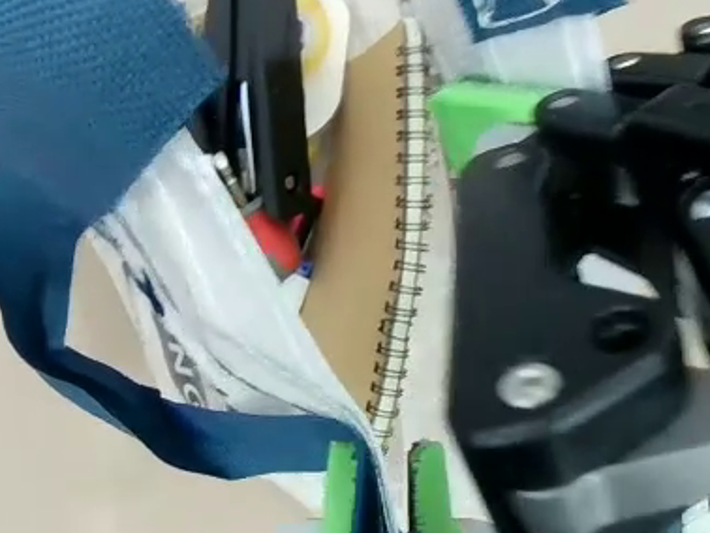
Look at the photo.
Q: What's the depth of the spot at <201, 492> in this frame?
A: 408 millimetres
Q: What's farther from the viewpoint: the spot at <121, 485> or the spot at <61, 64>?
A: the spot at <121, 485>
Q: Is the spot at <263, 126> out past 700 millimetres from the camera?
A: no
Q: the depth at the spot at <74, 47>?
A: 99 millimetres
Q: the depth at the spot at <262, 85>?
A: 297 millimetres
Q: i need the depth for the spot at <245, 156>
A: 307 millimetres
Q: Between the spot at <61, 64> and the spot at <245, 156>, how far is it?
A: 207 millimetres
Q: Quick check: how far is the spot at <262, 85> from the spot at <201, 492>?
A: 256 millimetres
